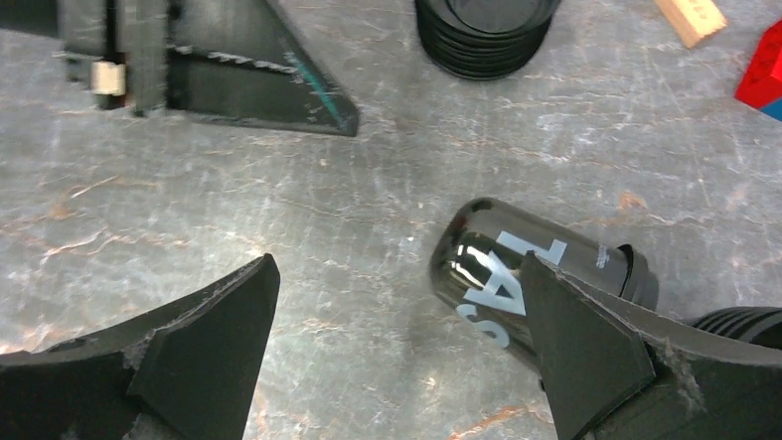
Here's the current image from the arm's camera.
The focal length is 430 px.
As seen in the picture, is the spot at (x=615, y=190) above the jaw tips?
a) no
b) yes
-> b)
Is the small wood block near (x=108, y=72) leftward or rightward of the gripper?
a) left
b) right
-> a)
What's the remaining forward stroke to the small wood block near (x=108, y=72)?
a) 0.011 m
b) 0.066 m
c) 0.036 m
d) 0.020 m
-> c)
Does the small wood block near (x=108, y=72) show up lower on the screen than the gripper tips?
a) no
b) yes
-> a)
